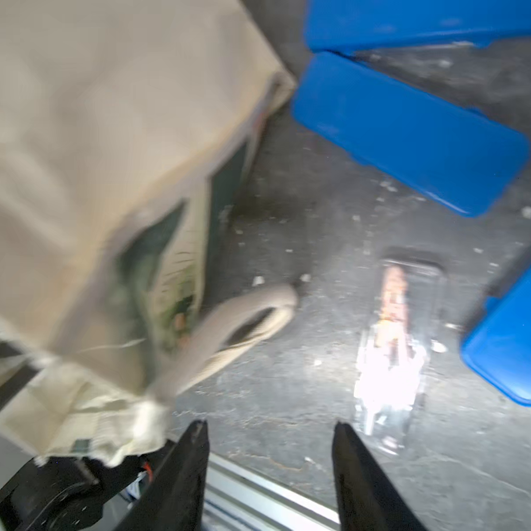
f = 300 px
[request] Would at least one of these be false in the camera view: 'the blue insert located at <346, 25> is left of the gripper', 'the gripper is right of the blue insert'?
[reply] Yes.
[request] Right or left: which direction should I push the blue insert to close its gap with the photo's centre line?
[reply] Left.
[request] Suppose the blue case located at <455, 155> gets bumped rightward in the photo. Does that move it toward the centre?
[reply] No.
